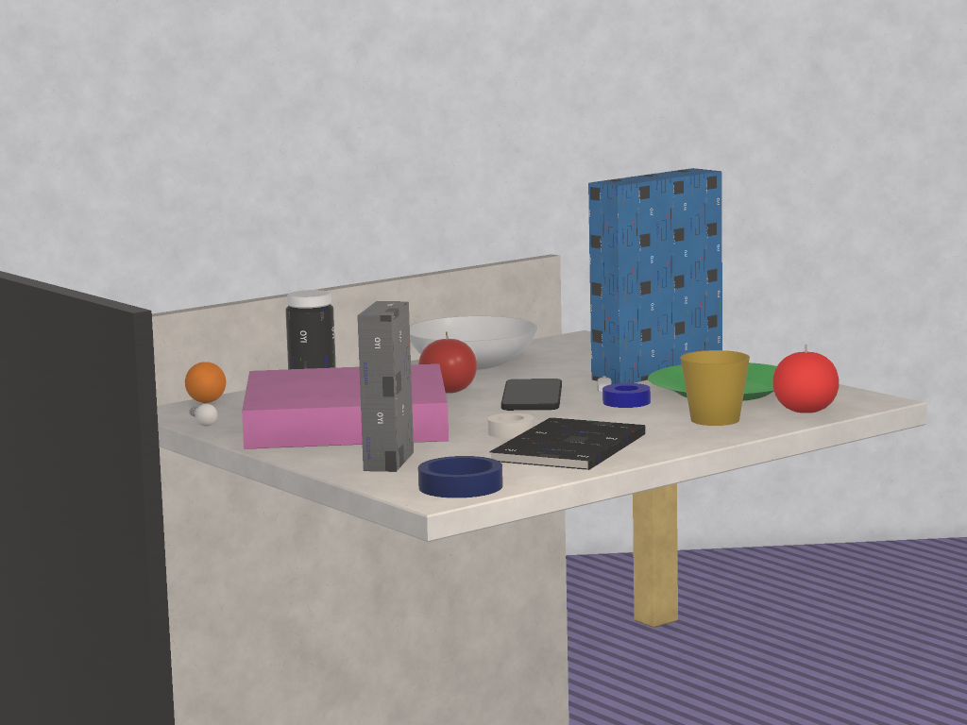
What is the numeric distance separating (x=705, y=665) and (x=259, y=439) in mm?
2061

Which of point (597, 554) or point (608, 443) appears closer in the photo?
point (608, 443)

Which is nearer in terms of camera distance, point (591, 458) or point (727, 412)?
point (591, 458)

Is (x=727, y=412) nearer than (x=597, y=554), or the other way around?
(x=727, y=412)

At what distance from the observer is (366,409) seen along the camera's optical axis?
8.587ft

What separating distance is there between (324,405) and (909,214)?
2.820 m

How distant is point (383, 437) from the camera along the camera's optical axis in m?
2.620

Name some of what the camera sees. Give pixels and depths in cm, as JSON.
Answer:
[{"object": "box", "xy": [654, 271], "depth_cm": 305.8}]

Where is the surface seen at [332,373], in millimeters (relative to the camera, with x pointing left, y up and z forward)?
(195, -14, 2943)

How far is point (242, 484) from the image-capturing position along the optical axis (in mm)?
3183

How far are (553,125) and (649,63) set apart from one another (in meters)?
0.257

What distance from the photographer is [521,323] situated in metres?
3.254

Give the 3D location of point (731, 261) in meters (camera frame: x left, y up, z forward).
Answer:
(-0.575, 0.235, 5.281)

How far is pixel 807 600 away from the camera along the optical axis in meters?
5.009

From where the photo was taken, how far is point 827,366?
283.6 centimetres

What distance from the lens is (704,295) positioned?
3.127 m

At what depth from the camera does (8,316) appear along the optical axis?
2.394 m

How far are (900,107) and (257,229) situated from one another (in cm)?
150.2
